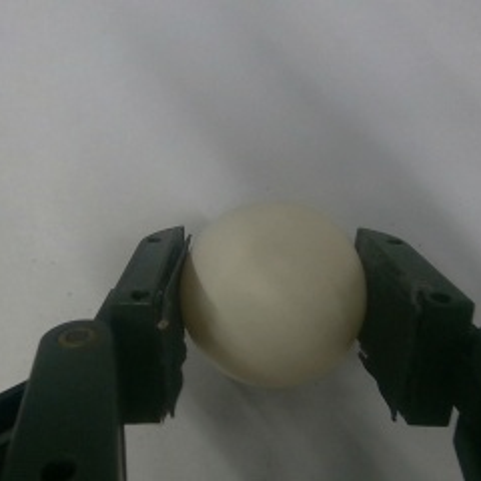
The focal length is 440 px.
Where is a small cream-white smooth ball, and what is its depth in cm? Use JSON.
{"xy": [273, 293], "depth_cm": 7.0}
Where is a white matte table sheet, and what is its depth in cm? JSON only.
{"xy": [1, 121], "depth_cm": 12.8}
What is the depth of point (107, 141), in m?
0.13
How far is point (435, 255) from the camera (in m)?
0.13
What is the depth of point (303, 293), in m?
0.07
